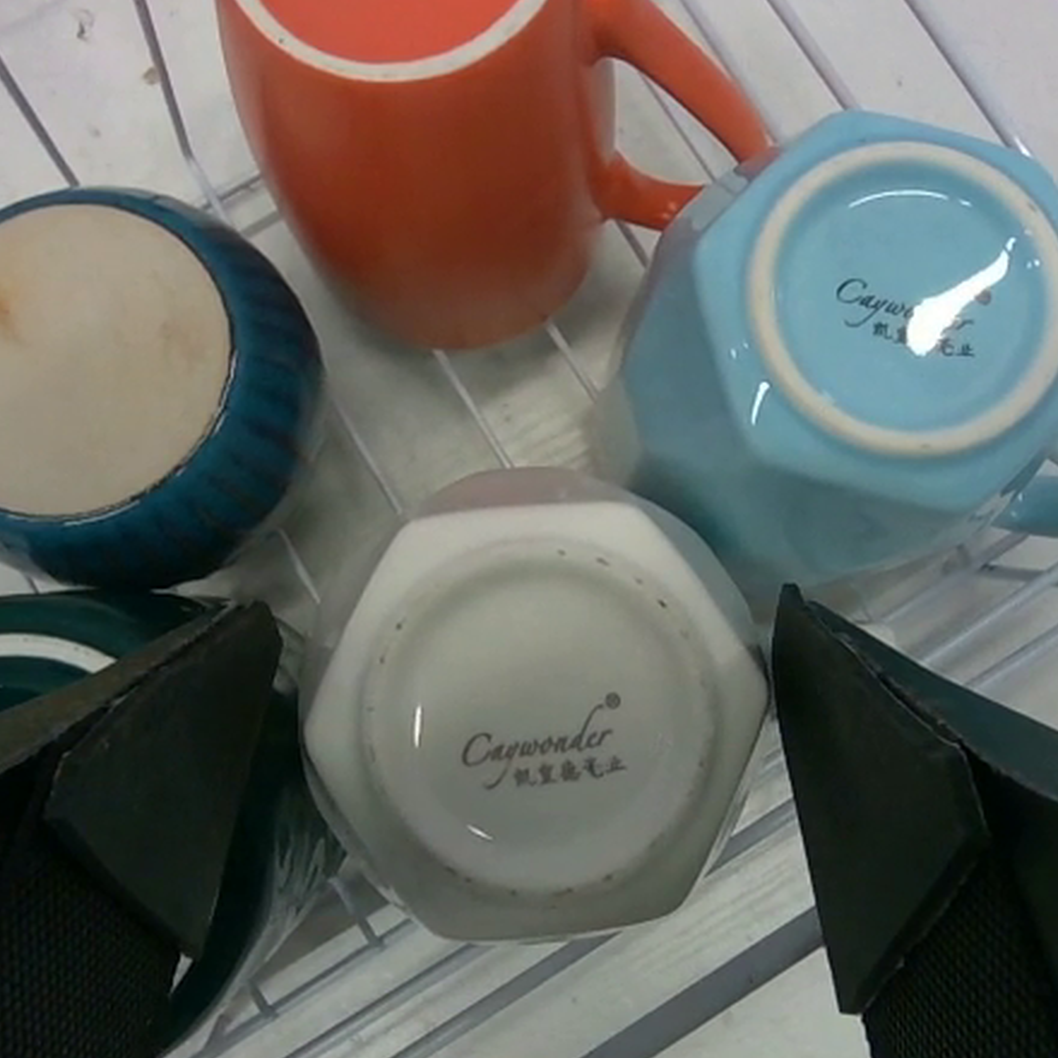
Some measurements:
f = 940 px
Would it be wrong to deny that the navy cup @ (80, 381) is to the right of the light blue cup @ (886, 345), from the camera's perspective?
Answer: no
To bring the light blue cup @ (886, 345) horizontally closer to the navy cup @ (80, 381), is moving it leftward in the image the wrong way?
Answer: no
